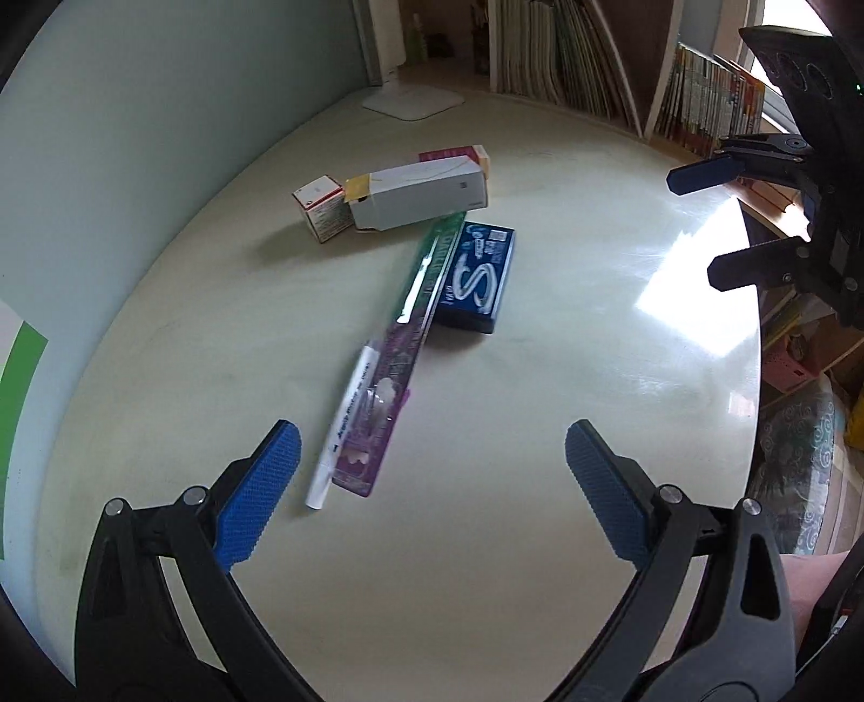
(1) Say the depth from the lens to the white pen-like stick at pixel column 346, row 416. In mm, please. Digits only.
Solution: 206
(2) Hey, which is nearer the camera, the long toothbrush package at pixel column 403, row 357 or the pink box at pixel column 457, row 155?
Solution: long toothbrush package
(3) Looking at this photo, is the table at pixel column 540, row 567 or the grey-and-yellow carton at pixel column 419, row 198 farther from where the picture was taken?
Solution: grey-and-yellow carton
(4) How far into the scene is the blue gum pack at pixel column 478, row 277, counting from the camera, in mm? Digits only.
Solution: 227
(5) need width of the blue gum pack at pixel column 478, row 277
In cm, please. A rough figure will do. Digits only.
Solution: 4
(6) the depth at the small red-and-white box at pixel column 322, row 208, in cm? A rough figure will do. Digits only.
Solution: 26
